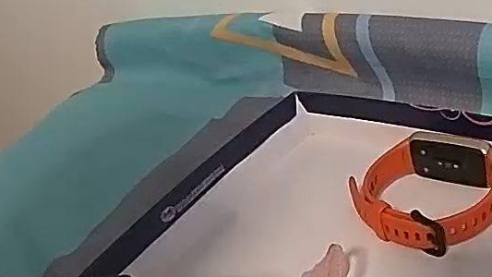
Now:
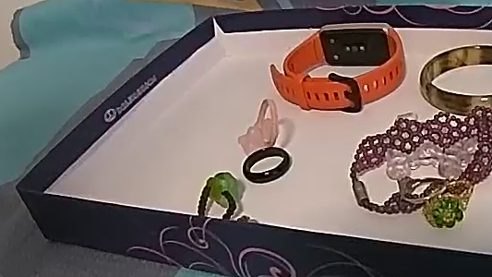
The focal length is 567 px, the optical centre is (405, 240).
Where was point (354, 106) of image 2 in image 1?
[438, 249]
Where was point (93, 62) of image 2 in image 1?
[173, 106]
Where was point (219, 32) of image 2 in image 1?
[301, 111]
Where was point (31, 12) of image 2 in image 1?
[117, 31]
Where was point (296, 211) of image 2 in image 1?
out of view
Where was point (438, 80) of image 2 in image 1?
out of view
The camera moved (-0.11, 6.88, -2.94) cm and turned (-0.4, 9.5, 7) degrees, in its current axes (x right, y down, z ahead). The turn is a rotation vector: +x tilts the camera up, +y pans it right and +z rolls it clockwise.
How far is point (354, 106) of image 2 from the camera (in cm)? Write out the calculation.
Match in image 1: (438, 249)
Lens distortion: small
Without the rotation = (438, 249) rotated by (0.4, -9.5, -7) degrees = (345, 247)
Shift in y = 247 - 106 = 141 px
Pixels from centre = 247 - 240 = 7 px
Depth = (focal length * move down - pixels from centre * move ahead) / shift = (567 * 6.88 - 7 * (-2.94)) / 141 = (3900.96 - (-20.58)) / 141 = 3921.54 / 141 = 27.8 cm
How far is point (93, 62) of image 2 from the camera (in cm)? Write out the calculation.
Match in image 1: (173, 106)
Lens distortion: too large to triangulate
Estimated depth ~ 41.6 cm
